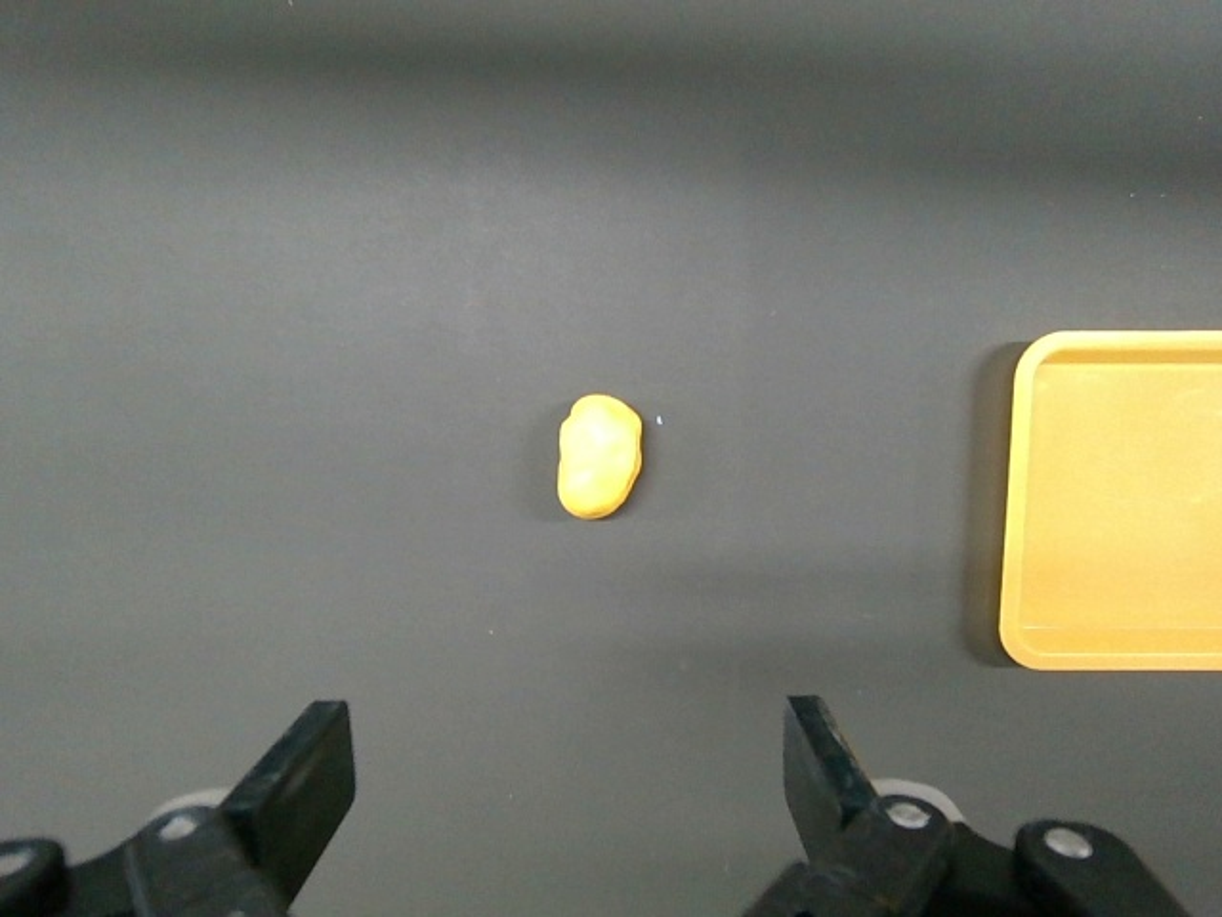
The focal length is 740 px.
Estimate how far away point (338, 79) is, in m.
0.561
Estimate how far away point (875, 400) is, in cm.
58.5
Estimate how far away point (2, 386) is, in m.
0.591
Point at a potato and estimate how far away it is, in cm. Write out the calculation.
Position in the image: (602, 459)
Edges: (598, 519), (603, 395)
Apparent size = sqrt((603 - 598)**2 + (519 - 395)**2) = 124 px
Real size ~ 9.3 cm
Distance from the camera = focal length * real size / apparent size = 740 * 9.3 / 124 = 55.5 cm
